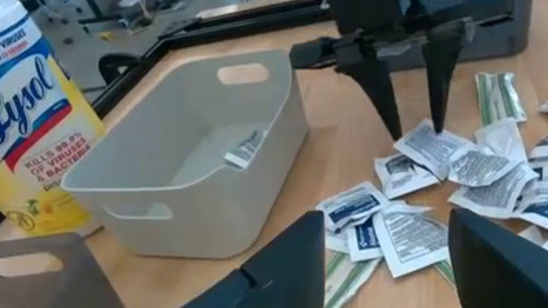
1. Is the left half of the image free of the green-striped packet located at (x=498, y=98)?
yes
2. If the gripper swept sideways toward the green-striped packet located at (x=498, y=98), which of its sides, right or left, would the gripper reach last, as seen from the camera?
right
